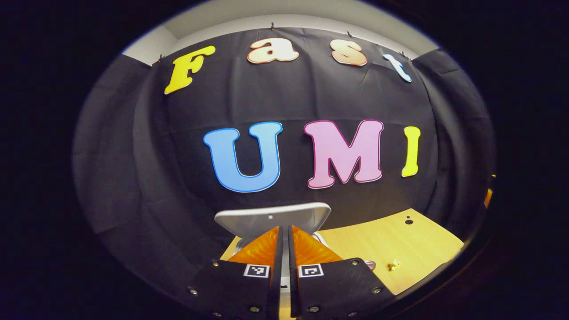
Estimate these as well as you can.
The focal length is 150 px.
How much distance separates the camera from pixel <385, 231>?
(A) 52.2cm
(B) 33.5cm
A
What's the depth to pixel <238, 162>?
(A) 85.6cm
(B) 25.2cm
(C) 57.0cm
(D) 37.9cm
C
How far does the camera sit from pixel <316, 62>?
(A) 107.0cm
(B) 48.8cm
B
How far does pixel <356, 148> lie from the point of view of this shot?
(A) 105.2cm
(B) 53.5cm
B
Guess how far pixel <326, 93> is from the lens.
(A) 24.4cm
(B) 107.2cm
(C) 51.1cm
C
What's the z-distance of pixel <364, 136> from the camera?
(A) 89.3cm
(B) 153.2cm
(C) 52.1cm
C
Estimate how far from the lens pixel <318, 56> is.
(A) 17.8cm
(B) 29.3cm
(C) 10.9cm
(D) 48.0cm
D
